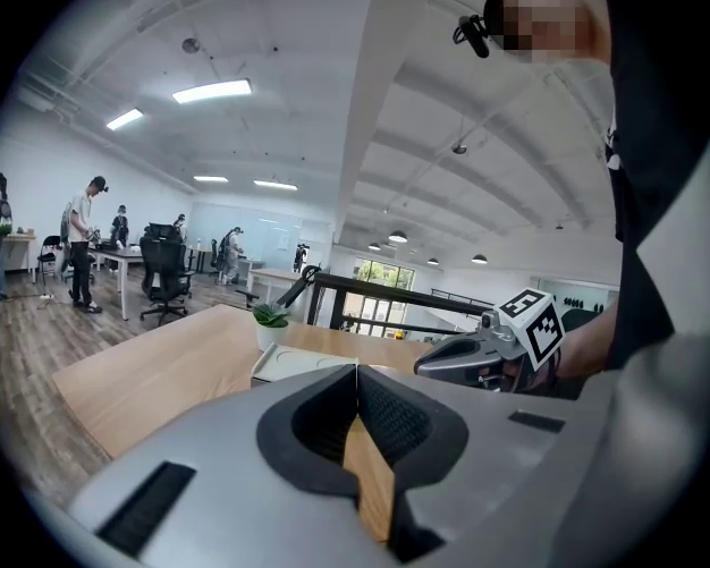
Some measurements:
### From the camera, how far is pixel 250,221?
~15.9 ft

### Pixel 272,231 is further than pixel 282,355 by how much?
~15.3 ft

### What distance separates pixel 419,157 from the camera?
~10.0 ft

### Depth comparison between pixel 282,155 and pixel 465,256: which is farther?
pixel 465,256

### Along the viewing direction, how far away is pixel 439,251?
~21.0 ft

